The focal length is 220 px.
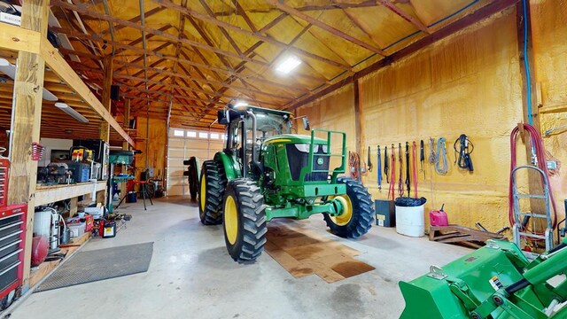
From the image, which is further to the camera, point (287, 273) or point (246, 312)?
point (287, 273)

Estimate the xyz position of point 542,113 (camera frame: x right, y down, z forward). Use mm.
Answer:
(3284, -578, 2748)

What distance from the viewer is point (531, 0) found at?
2820 millimetres

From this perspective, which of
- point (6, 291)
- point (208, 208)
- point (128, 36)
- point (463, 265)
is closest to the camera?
point (463, 265)

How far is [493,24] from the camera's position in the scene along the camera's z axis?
3.18 metres

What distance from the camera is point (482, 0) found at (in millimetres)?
3199

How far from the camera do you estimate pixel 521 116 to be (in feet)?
9.50

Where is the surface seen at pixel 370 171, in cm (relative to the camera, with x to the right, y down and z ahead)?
(199, 27, 495)

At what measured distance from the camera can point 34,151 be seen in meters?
1.81

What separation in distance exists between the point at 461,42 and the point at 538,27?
2.75 feet

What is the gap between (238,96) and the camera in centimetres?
766

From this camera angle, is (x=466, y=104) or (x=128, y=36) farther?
(x=128, y=36)

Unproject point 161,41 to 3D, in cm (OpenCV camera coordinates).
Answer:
(-362, -351, 644)

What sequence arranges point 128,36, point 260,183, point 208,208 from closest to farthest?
point 260,183
point 208,208
point 128,36

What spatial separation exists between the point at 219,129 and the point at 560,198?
11.5m

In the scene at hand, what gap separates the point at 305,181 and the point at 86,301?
2250 mm

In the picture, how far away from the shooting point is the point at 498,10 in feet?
10.1

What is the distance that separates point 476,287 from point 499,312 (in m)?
0.24

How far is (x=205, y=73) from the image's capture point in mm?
7484

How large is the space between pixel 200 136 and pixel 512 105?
10966mm

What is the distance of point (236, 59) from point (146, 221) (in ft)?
15.5

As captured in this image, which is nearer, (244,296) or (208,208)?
(244,296)

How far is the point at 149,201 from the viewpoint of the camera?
815 cm
